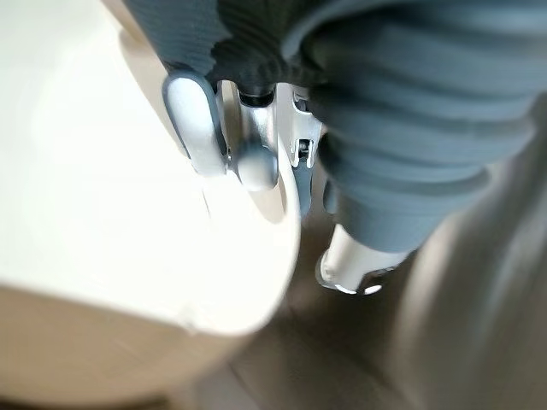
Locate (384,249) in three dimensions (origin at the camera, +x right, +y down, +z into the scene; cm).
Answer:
(3.1, 0.9, 7.8)

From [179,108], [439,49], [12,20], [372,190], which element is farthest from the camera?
[12,20]

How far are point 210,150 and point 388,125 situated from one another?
73 millimetres

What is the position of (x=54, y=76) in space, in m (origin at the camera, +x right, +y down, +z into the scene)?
(-0.124, -0.079, 0.145)

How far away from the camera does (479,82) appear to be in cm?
4.4

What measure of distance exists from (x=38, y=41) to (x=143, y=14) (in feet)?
0.400

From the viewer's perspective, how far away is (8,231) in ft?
0.514

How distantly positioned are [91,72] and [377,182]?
0.174 metres

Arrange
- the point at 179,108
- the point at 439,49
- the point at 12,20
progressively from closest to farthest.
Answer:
the point at 439,49, the point at 179,108, the point at 12,20

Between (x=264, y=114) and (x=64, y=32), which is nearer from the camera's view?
(x=264, y=114)

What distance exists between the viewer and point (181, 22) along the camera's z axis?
6.6 cm

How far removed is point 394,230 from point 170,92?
3.15 inches

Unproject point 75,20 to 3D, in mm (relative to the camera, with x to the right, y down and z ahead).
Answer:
(-108, -105, 139)

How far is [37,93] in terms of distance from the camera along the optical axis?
145 mm

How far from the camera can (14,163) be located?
151mm

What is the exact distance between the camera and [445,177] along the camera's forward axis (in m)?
0.059

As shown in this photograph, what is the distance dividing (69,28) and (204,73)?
118 mm

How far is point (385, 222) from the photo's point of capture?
0.228 ft

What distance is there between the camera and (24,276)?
0.538ft

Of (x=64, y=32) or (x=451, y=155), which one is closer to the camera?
(x=451, y=155)

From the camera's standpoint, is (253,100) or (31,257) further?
(31,257)

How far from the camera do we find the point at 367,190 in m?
0.064

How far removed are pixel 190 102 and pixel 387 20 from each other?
6.6 cm
